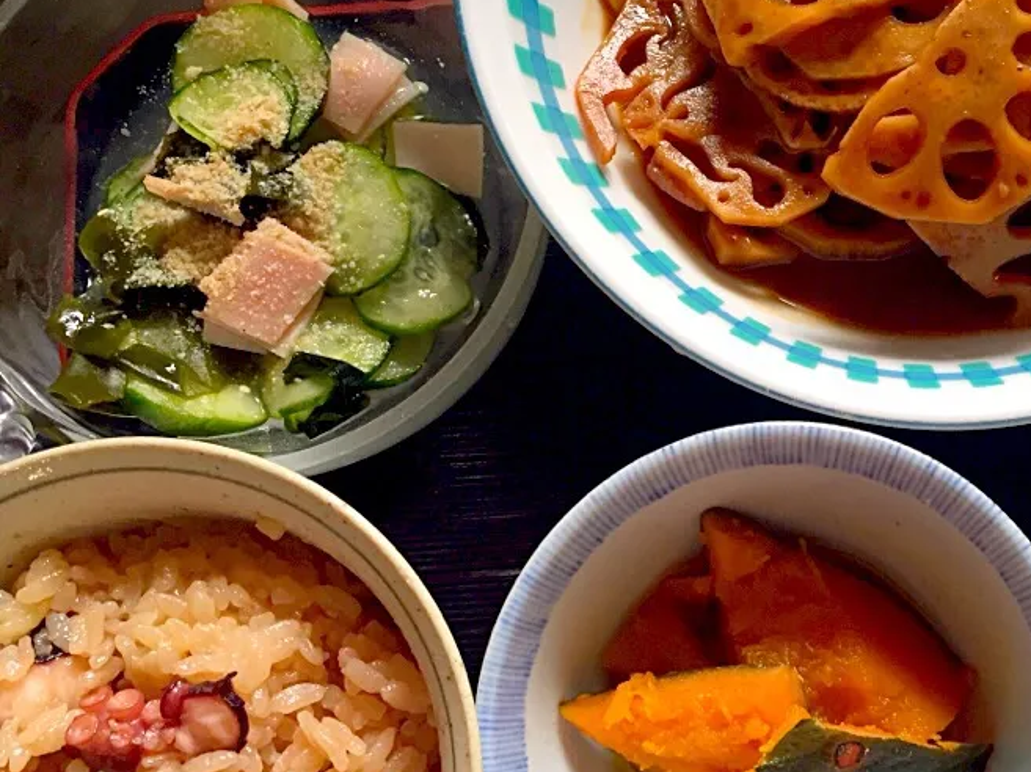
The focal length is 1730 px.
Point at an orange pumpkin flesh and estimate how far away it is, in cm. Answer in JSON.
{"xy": [830, 633], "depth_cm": 31.3}
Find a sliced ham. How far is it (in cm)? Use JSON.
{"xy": [264, 291], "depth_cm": 33.4}
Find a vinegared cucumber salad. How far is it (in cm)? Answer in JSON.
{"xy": [270, 229], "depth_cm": 33.6}
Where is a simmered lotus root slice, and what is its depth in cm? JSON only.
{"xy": [976, 105], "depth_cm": 29.2}
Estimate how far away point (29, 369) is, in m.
0.355
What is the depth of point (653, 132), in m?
0.312
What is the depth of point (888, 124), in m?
0.293
